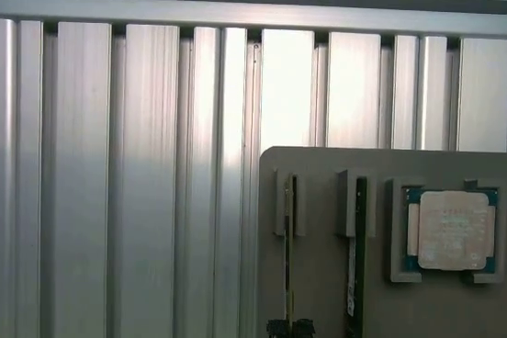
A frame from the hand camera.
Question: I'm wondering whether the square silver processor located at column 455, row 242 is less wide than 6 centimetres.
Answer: yes

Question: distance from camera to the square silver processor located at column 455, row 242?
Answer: Looks like 19.7 centimetres.

